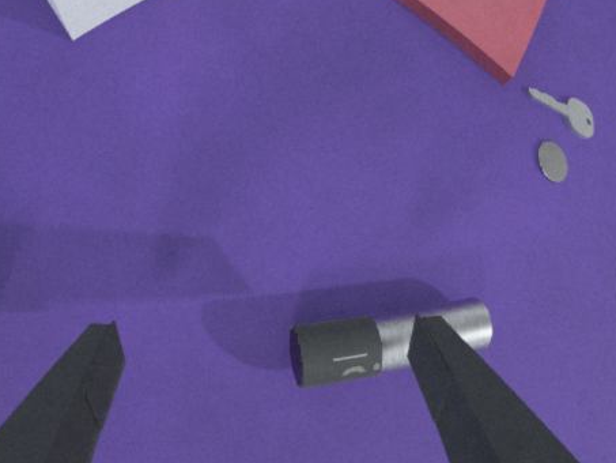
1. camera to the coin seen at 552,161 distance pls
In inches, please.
It's about 7.2 inches away.
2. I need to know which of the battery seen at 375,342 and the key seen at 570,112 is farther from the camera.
It's the key.
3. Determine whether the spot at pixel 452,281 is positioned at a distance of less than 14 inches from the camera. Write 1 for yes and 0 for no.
1
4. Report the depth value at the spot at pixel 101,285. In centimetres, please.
Depth: 13.4 centimetres.
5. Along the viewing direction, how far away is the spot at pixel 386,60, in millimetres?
172 millimetres from the camera.
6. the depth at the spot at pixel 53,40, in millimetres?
Estimated at 142 millimetres.
